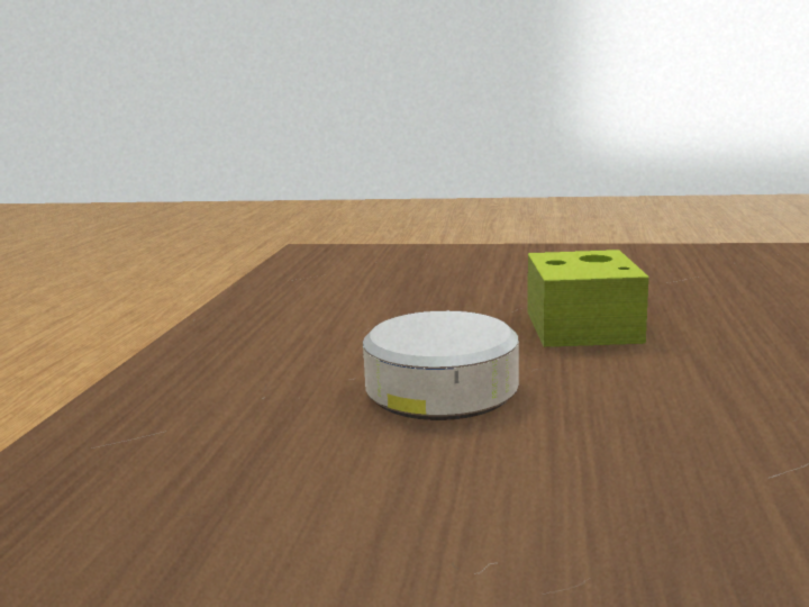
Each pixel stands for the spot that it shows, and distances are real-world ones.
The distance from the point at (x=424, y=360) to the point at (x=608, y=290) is 157 mm.
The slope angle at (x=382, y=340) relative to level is 1°.
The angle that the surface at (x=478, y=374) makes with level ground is 90°.
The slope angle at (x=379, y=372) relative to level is 90°.
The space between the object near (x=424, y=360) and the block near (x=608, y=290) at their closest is 52 mm.
